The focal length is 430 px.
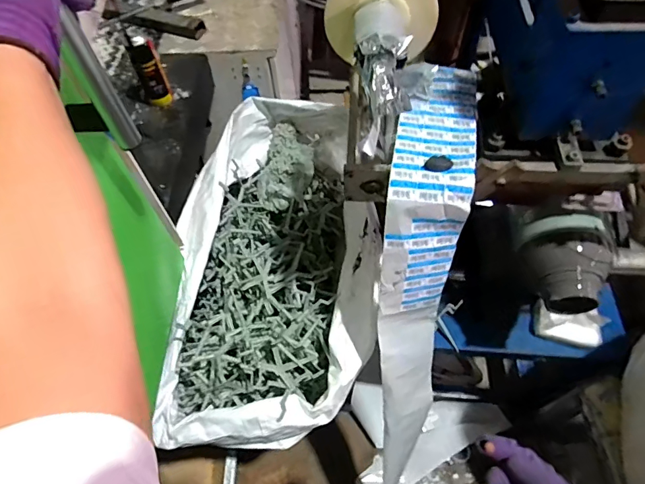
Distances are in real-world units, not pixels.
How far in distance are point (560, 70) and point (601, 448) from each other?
31.94 inches

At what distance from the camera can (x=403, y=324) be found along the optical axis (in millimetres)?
715

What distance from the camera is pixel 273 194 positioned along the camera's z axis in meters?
0.999

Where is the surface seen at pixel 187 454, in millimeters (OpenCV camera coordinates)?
(-376, 593, 1186)

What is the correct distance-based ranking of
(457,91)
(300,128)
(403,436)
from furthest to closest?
1. (300,128)
2. (403,436)
3. (457,91)

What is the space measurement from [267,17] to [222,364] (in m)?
1.094

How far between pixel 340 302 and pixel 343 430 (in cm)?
71.3

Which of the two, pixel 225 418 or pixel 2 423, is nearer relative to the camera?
pixel 2 423

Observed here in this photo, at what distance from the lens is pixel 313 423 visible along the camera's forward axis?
0.768m

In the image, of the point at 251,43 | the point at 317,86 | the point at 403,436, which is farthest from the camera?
the point at 317,86

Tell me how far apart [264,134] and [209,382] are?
0.614 metres

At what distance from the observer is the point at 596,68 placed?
1.662 ft

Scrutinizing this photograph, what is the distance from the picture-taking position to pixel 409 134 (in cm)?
60.9

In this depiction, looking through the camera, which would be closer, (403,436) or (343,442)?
(403,436)

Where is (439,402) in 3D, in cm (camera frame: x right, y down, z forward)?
(36.7, 50.3, 133.2)

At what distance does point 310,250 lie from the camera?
93.3 centimetres

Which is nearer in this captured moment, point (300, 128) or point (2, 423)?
point (2, 423)

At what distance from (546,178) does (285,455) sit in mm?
1132

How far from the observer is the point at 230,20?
1383mm

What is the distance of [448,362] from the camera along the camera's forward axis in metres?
1.525

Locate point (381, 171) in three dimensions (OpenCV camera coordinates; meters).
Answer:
(0.082, -0.097, 0.588)

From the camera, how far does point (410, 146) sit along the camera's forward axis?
59.4 cm
